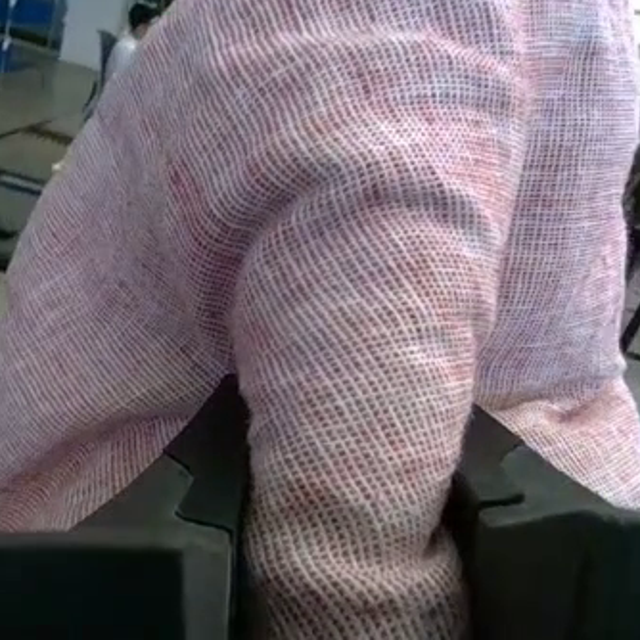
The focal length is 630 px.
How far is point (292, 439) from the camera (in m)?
0.075
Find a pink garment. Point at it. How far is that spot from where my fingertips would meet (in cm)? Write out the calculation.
Where the fingertips would meet: at (300, 403), depth: about 10.9 cm
Pink garment: at (342, 411), depth: about 7.4 cm
Ahead = object depth - fingertip depth = 7.4 - 10.9 = -3.5 cm
Right of the fingertips: about 0.2 cm
Down from the fingertips: about -0.5 cm
Straight-line distance = sqrt(ahead^2 + right^2 + down^2) = sqrt((-3.5)^2 + 0.2^2 + (-0.5)^2) = 3.5 cm
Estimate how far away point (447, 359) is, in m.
0.077
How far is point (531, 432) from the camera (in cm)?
10.8
